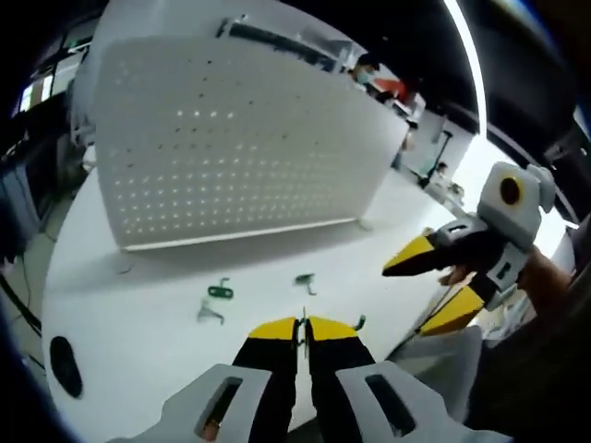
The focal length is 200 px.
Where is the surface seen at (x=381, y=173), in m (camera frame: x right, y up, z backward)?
(0.262, 0.165, -0.560)

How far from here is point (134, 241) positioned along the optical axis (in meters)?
0.280

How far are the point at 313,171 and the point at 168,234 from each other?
0.330 metres

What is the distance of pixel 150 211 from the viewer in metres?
0.270

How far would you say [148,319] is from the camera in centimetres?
21.3

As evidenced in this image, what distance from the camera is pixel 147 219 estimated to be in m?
0.275

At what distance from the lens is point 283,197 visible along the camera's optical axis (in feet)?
1.390

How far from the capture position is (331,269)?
0.440 meters

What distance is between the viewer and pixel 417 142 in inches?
163.69

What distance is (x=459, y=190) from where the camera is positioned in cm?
281.1

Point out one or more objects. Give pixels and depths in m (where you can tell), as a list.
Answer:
- white tabletop [138, 341]
- pegboard [231, 138]: 0.276 m

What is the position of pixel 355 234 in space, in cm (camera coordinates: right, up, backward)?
(17.6, -2.9, -59.1)

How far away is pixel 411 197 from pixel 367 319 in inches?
47.15

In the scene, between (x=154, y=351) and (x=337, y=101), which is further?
(x=337, y=101)

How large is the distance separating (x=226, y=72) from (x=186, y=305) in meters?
0.358

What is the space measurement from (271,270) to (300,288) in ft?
0.225

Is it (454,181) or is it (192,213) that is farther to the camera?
(454,181)

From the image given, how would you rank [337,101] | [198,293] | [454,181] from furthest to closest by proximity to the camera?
[454,181], [337,101], [198,293]
